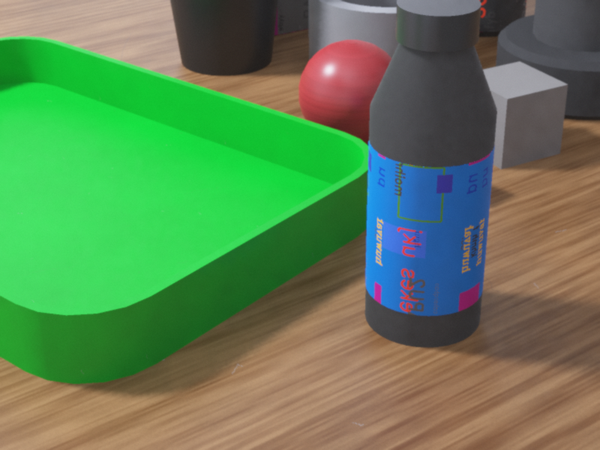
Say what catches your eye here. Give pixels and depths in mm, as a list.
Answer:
- ball [343,85]: 577 mm

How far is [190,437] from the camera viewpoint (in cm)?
39.8

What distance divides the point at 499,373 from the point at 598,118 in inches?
10.12

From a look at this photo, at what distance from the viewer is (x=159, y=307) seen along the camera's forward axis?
42.8cm

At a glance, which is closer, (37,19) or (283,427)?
(283,427)

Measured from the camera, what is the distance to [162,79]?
0.620m

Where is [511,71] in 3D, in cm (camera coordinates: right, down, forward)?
(11.2, -8.2, 60.1)

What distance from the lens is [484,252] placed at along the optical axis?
0.442m

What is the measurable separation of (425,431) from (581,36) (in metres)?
0.318

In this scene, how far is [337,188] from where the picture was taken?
1.639ft

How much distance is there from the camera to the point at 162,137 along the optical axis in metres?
0.618

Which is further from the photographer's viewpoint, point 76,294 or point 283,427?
point 76,294

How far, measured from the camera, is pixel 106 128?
24.77 inches

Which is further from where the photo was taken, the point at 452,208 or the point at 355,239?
the point at 355,239

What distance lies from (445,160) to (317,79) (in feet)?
0.622

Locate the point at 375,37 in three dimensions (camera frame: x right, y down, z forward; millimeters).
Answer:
(45, -111, 670)

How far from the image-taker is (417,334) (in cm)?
44.3

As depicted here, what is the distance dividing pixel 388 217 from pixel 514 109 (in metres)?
0.175
